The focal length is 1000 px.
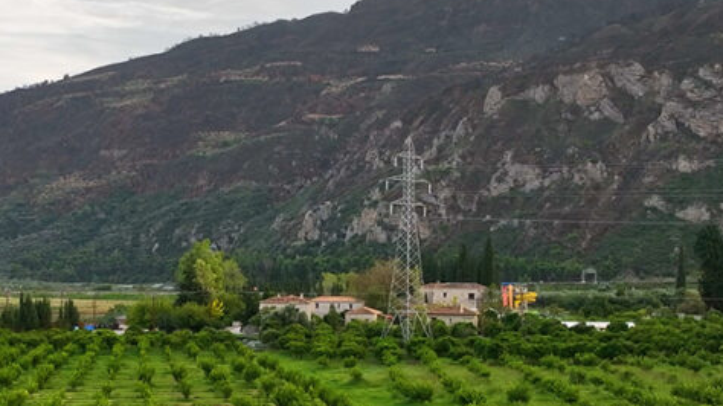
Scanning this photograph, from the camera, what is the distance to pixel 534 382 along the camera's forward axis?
219 ft

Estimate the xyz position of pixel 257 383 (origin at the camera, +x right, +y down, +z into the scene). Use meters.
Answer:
(-6.82, 11.85, 64.45)

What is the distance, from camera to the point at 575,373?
70.7 metres

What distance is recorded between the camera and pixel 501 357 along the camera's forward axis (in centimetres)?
8193

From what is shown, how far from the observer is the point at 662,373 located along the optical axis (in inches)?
2909

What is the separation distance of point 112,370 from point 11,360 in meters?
10.3

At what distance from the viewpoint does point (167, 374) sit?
72.9 m

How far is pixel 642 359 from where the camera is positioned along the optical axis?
79.8 m

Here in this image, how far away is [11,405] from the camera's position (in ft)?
156

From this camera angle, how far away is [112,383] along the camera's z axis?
65.6 meters

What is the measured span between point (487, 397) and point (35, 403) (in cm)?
2625

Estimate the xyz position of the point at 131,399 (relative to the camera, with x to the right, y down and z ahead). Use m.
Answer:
(-13.86, 11.89, 58.61)

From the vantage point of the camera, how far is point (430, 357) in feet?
249

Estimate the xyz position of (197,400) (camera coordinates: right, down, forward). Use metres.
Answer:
(-9.80, 11.87, 58.56)
